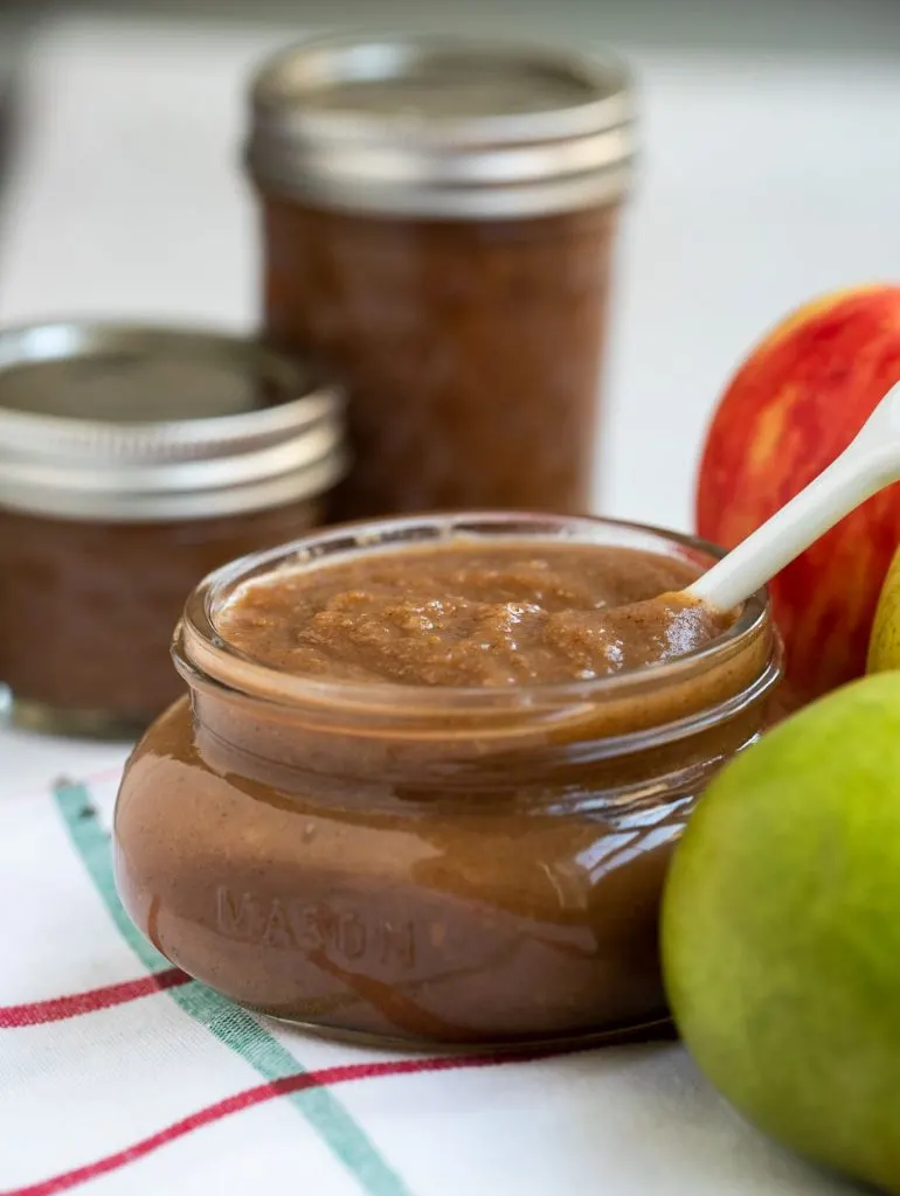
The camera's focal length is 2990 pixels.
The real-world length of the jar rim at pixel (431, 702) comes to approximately 7.6 centimeters.
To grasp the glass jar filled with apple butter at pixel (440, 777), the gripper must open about 8.7 centimeters.
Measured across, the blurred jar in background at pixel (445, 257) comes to 6.7 centimeters.
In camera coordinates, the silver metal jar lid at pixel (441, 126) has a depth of 55.7 centimeters.
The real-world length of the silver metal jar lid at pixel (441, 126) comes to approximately 7.1 centimeters.
